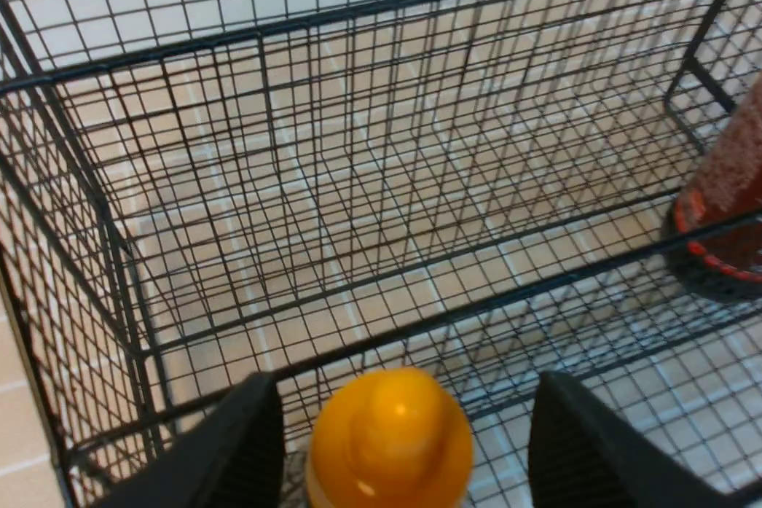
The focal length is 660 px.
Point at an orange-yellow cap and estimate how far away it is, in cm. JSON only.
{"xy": [390, 439], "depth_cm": 10.4}
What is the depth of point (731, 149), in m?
0.267
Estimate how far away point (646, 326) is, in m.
0.357
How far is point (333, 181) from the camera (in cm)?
38.9
